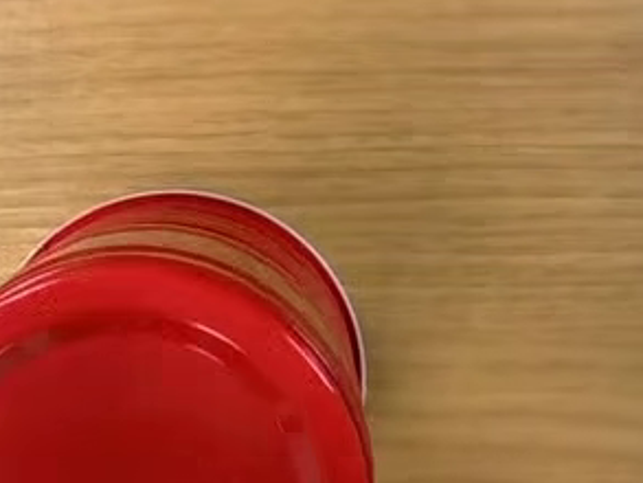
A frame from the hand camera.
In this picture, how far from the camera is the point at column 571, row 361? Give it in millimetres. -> The depth is 227 millimetres.
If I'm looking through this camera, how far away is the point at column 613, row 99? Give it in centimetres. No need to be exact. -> Somewhere near 23 centimetres.
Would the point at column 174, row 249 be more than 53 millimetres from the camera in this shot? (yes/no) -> Yes.
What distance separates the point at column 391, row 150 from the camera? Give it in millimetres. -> It's 222 millimetres away.
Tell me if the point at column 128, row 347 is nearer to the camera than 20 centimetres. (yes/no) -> Yes.
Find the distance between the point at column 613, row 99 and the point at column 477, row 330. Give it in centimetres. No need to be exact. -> Best guess: 7 centimetres.
